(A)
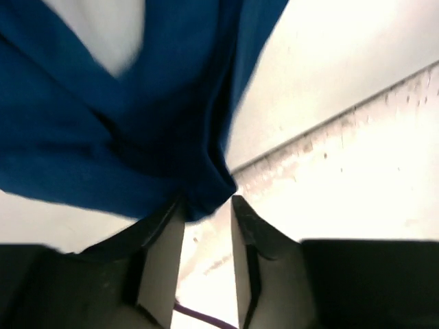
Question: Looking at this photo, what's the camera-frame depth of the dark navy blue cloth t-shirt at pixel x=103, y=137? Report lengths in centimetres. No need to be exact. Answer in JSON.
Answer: {"value_cm": 17}

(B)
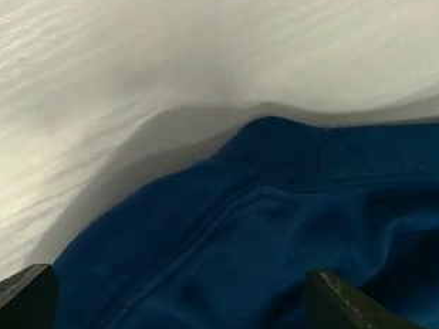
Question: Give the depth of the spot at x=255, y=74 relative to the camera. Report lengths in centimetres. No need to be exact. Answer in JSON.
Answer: {"value_cm": 18}

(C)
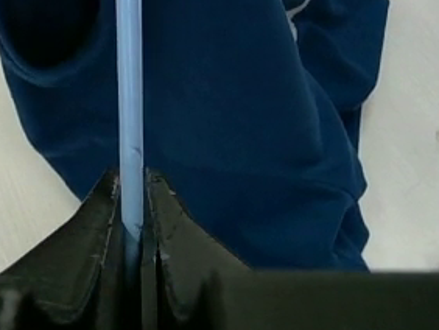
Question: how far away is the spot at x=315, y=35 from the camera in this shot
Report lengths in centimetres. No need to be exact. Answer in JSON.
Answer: {"value_cm": 48}

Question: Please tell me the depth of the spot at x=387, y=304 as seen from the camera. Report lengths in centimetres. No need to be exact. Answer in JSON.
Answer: {"value_cm": 3}

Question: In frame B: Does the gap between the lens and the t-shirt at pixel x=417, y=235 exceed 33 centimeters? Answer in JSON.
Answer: {"value": false}

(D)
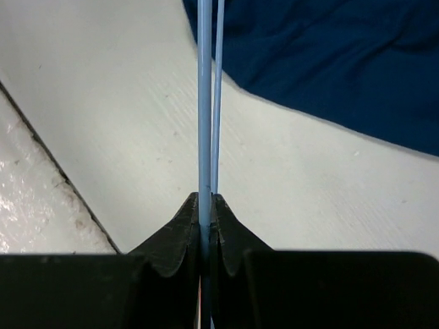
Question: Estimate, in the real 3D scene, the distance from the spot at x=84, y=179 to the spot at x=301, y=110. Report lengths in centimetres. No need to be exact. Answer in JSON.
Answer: {"value_cm": 20}

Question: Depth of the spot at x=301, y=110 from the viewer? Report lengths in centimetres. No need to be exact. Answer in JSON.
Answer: {"value_cm": 28}

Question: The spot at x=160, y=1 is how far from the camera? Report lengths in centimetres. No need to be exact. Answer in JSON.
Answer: {"value_cm": 30}

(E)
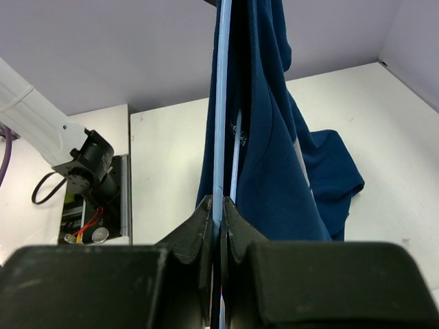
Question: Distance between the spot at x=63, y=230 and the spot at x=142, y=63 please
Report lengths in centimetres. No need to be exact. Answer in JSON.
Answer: {"value_cm": 41}

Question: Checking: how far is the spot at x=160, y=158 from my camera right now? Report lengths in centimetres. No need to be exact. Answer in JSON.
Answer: {"value_cm": 59}

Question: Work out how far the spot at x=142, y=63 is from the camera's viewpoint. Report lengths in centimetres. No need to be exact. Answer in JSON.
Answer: {"value_cm": 65}

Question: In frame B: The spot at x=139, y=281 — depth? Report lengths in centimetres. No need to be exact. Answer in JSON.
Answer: {"value_cm": 18}

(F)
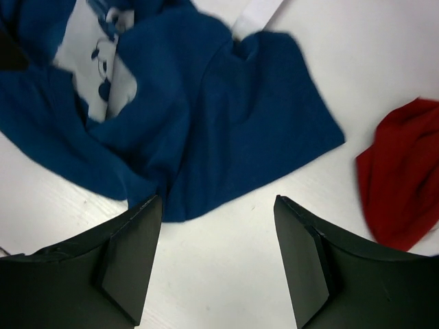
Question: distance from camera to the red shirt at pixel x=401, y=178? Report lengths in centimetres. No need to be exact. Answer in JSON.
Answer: {"value_cm": 30}

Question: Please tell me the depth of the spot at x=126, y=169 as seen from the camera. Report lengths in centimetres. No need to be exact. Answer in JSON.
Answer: {"value_cm": 27}

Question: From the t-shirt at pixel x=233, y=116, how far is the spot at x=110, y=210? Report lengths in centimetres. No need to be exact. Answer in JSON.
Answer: {"value_cm": 18}

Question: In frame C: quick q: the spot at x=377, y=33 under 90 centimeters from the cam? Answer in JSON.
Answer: {"value": true}

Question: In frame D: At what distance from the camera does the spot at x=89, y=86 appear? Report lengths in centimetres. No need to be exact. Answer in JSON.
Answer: {"value_cm": 31}

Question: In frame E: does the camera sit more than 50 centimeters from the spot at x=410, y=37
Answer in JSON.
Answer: {"value": true}

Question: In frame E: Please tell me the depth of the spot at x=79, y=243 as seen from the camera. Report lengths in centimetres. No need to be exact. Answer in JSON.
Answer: {"value_cm": 46}

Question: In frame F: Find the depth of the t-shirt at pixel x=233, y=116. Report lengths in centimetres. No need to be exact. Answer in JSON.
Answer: {"value_cm": 31}

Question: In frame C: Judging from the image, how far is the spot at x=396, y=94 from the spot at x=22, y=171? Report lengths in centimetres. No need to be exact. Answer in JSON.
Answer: {"value_cm": 30}

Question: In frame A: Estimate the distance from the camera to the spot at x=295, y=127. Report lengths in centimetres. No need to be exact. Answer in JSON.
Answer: {"value_cm": 24}

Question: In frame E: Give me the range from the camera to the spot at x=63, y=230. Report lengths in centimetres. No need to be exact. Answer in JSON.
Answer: {"value_cm": 49}

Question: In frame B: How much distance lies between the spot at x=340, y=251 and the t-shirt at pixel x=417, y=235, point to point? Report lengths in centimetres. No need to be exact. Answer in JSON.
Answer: {"value_cm": 3}

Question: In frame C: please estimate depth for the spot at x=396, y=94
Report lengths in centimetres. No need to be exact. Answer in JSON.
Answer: {"value_cm": 51}

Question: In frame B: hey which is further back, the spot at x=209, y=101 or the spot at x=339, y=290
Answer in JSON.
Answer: {"value": "spot at x=209, y=101"}

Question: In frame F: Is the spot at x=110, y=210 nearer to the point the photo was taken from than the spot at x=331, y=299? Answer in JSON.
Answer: {"value": false}

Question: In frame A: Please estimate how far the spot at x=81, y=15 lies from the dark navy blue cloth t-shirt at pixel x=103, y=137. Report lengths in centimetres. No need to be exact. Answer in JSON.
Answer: {"value_cm": 7}

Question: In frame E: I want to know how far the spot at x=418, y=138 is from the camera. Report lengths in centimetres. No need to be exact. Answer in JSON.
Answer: {"value_cm": 57}

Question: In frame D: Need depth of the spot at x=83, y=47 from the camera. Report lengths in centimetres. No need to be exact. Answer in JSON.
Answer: {"value_cm": 31}

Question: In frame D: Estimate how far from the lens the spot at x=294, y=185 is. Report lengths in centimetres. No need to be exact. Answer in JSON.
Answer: {"value_cm": 28}

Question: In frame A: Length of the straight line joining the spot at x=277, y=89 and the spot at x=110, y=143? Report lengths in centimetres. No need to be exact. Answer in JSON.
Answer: {"value_cm": 13}

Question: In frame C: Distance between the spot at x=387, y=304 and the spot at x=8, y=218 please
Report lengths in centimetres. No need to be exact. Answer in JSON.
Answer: {"value_cm": 43}

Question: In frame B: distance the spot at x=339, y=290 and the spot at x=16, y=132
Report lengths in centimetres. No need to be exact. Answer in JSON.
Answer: {"value_cm": 11}

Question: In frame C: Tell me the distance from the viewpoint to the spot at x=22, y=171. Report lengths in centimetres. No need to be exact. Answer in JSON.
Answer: {"value_cm": 45}

